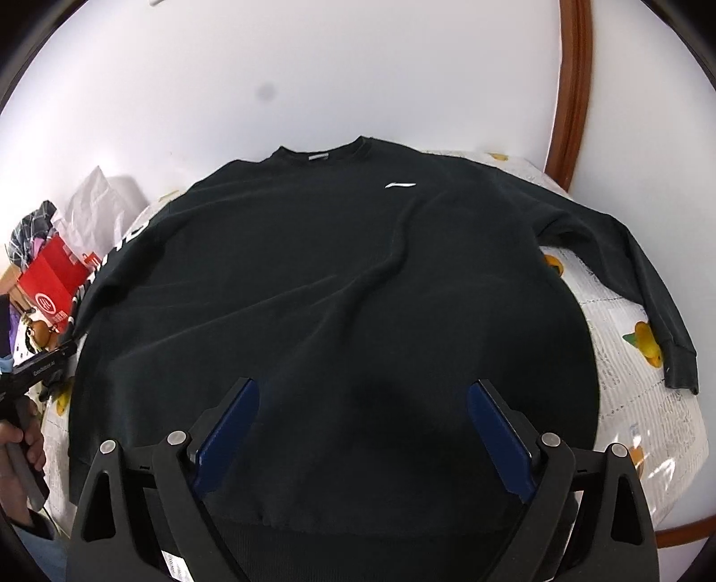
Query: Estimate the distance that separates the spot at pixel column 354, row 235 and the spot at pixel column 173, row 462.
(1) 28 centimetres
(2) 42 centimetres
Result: (1)
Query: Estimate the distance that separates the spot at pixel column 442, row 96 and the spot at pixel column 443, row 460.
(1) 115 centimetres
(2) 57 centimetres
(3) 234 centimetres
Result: (2)
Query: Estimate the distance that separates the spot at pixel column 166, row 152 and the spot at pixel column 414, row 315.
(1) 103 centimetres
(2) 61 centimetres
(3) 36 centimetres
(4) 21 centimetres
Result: (2)
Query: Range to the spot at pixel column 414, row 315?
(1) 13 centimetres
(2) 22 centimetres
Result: (2)
